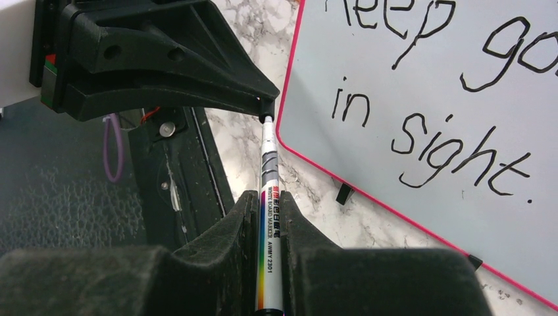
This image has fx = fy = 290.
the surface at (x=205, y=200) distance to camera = 0.44 m
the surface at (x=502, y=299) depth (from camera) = 0.32 m
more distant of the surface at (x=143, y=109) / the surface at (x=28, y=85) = the surface at (x=143, y=109)
